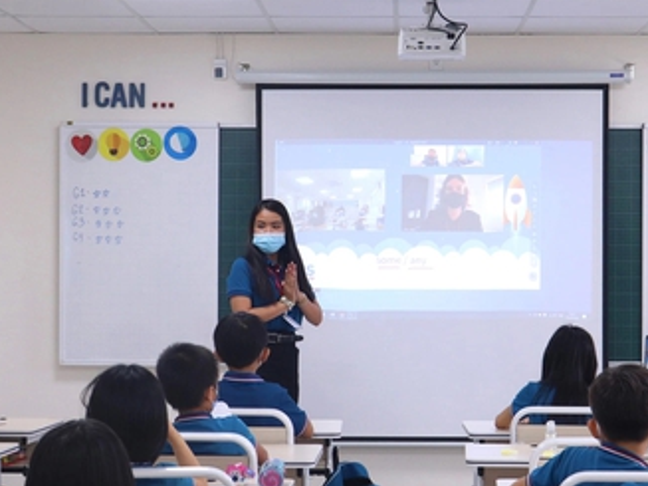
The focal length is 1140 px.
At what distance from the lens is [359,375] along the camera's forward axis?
265 inches

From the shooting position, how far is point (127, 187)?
6.83m

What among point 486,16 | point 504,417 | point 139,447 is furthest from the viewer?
point 486,16

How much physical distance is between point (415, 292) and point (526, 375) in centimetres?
82

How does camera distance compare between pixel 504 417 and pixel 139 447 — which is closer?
pixel 139 447

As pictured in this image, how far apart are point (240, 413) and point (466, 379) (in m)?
2.61

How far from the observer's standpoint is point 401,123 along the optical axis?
6701 millimetres

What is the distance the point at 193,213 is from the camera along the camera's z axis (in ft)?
22.3

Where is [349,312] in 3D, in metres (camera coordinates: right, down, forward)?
(0.15, 0.41, 6.74)

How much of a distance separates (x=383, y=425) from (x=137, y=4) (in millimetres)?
2745

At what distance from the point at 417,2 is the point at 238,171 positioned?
1.56 metres

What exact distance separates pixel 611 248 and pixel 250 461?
11.8 ft

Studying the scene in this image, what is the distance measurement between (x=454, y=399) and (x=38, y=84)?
3.08m

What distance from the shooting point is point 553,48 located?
21.9ft

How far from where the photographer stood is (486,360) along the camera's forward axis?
6.67 m

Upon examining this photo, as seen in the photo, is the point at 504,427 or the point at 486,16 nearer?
the point at 504,427

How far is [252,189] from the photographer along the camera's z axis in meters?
6.79

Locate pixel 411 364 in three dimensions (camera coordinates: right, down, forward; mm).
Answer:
(515, 713, 6703)

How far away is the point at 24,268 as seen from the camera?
6.93m

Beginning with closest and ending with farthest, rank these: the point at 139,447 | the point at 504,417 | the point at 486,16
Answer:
1. the point at 139,447
2. the point at 504,417
3. the point at 486,16

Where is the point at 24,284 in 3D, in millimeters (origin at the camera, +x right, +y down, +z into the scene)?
(-1765, 248, 6933)

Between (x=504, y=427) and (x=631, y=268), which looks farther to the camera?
(x=631, y=268)

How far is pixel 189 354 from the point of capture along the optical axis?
12.5ft
